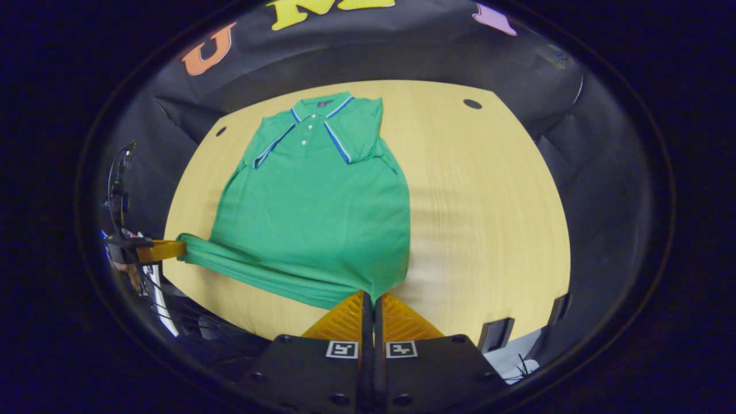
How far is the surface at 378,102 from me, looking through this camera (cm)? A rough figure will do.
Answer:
The surface at 378,102 lies at roughly 38 cm from the camera.
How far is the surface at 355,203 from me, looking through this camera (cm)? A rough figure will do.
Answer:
The surface at 355,203 lies at roughly 28 cm from the camera.
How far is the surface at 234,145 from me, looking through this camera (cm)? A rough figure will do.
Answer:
The surface at 234,145 lies at roughly 39 cm from the camera.
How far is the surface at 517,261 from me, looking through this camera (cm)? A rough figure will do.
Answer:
The surface at 517,261 lies at roughly 22 cm from the camera.
